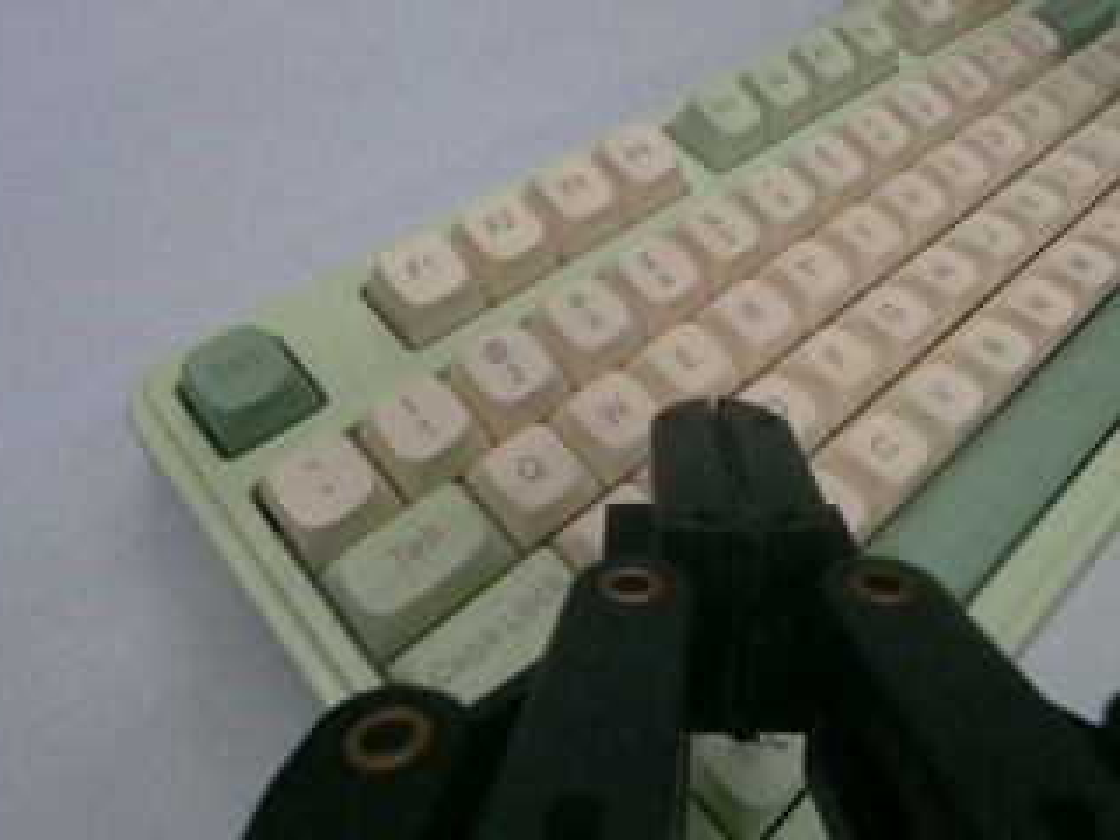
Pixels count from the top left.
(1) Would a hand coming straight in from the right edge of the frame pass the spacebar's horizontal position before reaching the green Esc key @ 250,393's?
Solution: Yes
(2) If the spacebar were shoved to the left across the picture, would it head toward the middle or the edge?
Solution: The middle
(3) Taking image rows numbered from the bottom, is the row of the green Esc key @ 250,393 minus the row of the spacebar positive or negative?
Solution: Positive
